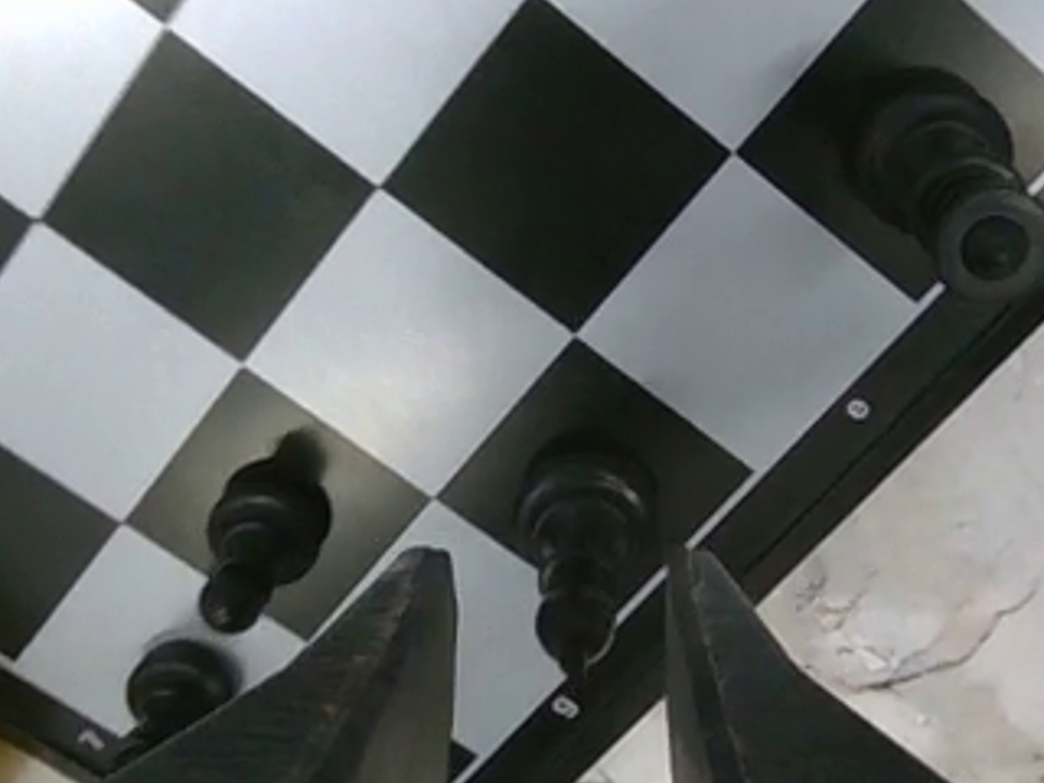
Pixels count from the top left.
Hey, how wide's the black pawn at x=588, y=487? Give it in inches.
0.6

